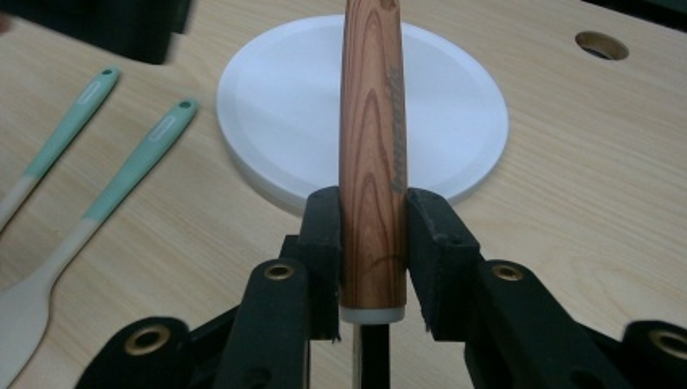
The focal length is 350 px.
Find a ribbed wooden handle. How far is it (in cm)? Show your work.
Location: (373, 170)
Endpoints: (341, 154), (405, 154)
Size in the image = 405 − 341 = 64 px
True size ≈ 1.7 cm
Distance from the camera = focal length × true size ÷ size in the image = 350 × 1.7 ÷ 64 = 9.3 cm
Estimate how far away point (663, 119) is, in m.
0.281
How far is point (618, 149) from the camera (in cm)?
25.7
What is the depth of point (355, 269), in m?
0.085
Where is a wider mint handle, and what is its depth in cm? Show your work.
Location: (153, 146)
Endpoints: (92, 219), (191, 101)
Size in the image = √((191 − 92)² + (219 − 101)²) = 154 px
True size ≈ 10.1 cm
Distance from the camera = focal length × true size ÷ size in the image = 350 × 10.1 ÷ 154 = 23.0 cm
